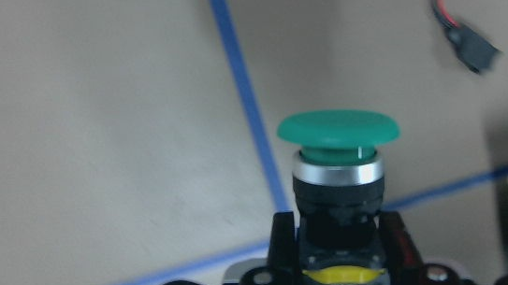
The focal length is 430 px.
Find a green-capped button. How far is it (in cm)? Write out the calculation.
Location: (333, 136)
Edge pixels: (281, 137), (396, 137)
Apparent size = 396 - 281 = 115 px
Actual size ≈ 3.9 cm
Distance = focal length · actual size / apparent size = 430 · 3.9 / 115 = 14.6 cm
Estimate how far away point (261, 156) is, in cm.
30.6
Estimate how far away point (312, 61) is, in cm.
29.3
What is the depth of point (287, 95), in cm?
29.7
